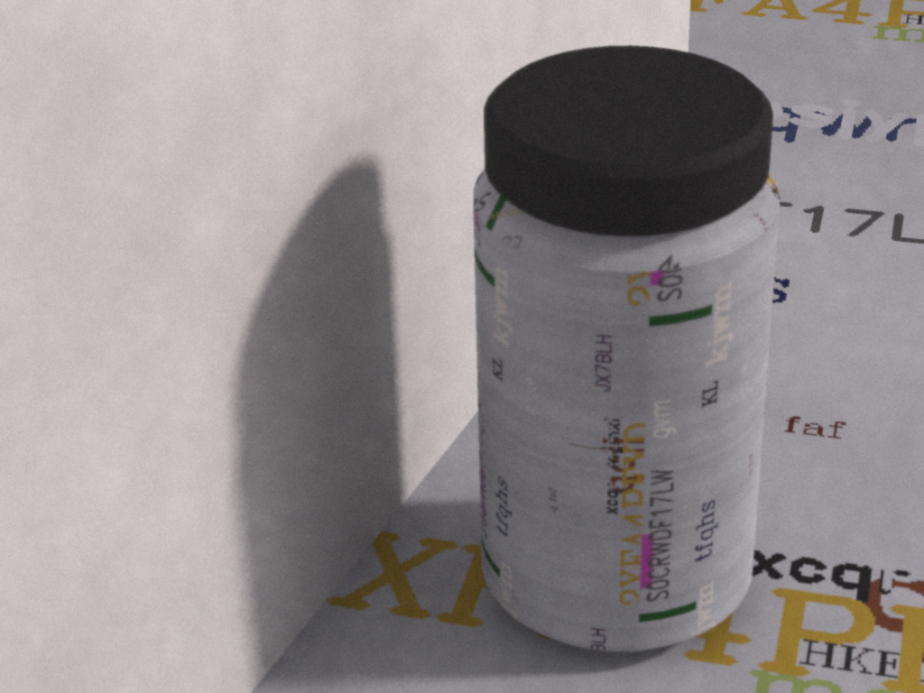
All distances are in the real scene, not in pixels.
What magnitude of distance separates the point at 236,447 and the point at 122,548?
0.039 metres

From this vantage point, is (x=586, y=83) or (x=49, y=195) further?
(x=586, y=83)

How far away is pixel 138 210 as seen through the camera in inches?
12.98

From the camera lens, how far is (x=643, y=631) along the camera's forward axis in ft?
1.335

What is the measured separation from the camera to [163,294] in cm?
34.3

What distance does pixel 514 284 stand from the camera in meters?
0.372

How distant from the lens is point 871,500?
460mm

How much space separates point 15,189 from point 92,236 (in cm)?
2.4

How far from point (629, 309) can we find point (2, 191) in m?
0.123

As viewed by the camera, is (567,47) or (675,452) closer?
(675,452)

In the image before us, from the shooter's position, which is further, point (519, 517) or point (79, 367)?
point (519, 517)

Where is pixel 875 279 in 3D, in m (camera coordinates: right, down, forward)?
(0.116, -0.019, 0.544)

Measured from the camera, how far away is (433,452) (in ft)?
1.555

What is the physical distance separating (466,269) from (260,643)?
0.109 m

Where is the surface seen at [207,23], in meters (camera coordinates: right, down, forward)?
(-0.044, -0.056, 0.336)

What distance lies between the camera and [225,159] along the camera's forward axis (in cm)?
35.2

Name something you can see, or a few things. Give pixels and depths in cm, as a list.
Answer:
- jar (623,342): 36.7 cm

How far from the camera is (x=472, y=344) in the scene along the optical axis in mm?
481
